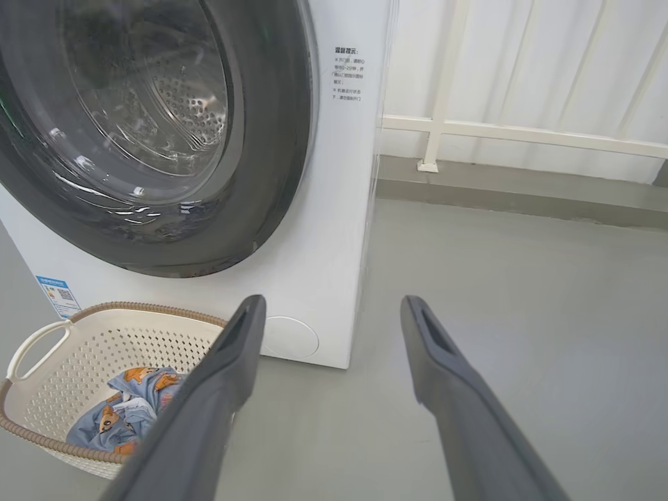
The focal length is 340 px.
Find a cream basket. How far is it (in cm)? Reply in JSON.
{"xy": [86, 361], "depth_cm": 51.8}
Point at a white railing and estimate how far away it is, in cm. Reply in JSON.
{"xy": [573, 139], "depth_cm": 102.4}
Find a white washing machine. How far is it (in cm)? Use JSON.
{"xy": [337, 230], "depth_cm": 41.0}
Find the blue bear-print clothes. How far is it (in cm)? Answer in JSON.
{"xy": [128, 410], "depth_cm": 42.4}
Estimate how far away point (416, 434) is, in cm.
49.6
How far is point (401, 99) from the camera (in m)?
1.102
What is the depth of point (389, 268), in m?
0.822
